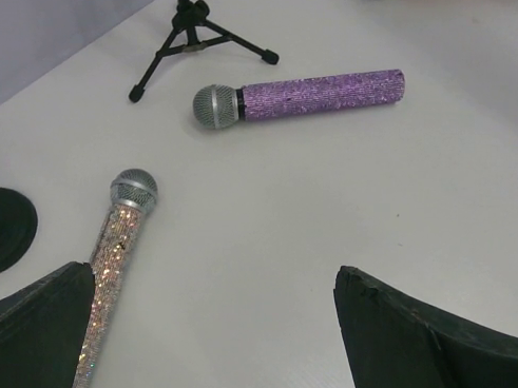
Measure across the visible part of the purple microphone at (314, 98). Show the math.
Real size: about 23.7 cm
Edges: (193, 108), (403, 91)
Size in pixels = sqrt((403 - 193)^2 + (108 - 91)^2) = 211 px
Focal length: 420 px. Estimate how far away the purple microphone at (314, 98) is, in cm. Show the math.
Depth = focal length * real size / size in pixels = 420 * 23.7 / 211 = 47.2 cm
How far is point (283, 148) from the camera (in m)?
0.48
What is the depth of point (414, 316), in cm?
9.3
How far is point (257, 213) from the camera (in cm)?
44.4
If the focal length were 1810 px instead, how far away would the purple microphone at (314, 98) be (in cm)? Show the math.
Depth = focal length * real size / size in pixels = 1810 * 23.7 / 211 = 203.3 cm
